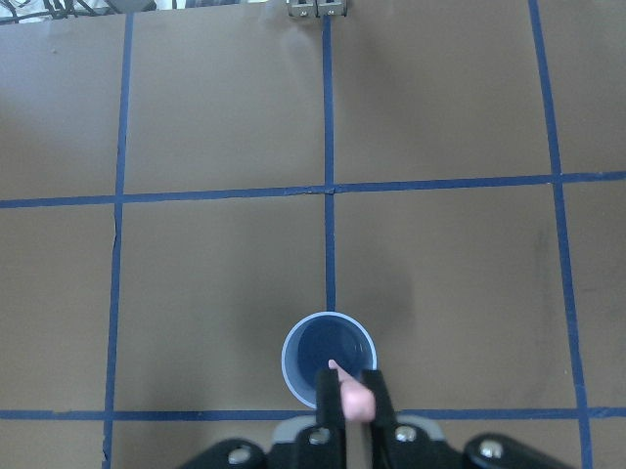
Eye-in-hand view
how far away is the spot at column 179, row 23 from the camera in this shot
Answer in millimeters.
556mm

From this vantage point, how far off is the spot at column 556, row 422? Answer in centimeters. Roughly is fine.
45cm

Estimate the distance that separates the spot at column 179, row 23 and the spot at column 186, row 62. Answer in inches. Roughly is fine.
2in

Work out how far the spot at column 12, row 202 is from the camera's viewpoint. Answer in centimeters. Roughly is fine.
54cm

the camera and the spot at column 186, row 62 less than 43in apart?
Yes

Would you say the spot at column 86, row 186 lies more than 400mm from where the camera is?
Yes

